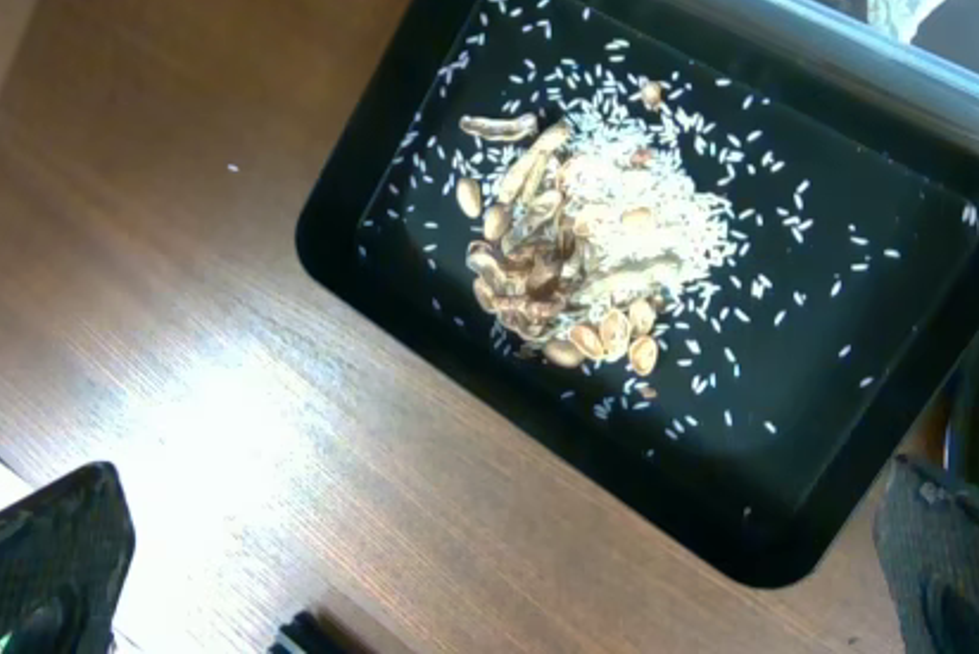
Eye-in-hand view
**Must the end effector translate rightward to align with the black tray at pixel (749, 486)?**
yes

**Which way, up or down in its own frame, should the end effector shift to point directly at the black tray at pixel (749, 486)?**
down

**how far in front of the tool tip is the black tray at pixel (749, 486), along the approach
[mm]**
185 mm

